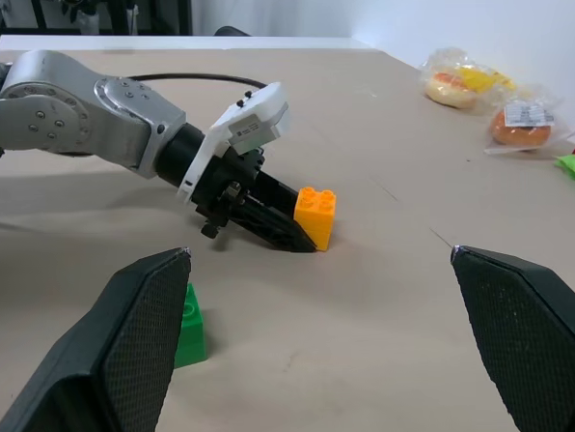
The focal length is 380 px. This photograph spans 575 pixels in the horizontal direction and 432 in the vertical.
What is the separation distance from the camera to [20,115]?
0.784ft

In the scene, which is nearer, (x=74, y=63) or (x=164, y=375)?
(x=164, y=375)

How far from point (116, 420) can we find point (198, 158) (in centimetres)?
22.2

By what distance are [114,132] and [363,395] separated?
235 millimetres

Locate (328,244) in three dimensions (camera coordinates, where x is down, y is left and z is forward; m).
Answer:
(0.024, -0.034, 0.319)

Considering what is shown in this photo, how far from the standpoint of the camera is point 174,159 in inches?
11.19

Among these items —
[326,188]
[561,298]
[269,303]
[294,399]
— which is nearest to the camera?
[561,298]

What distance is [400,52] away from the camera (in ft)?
2.714

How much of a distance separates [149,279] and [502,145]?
579 mm

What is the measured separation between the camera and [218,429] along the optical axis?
0.189 m

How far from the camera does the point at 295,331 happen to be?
9.62 inches

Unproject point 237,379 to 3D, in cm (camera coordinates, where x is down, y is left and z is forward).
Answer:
(9.2, 2.8, 21.3)

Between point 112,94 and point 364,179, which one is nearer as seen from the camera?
point 112,94

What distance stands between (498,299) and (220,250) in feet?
0.775

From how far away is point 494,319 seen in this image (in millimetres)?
83

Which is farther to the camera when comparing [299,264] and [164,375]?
[299,264]

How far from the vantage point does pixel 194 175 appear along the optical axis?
270mm

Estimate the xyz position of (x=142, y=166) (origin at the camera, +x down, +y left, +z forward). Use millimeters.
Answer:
(-37, 110, 287)

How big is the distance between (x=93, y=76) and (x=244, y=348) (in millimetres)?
214

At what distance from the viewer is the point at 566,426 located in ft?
0.208

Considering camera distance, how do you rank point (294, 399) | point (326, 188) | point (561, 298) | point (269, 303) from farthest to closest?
point (326, 188) > point (269, 303) > point (294, 399) > point (561, 298)

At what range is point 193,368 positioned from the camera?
0.214 meters
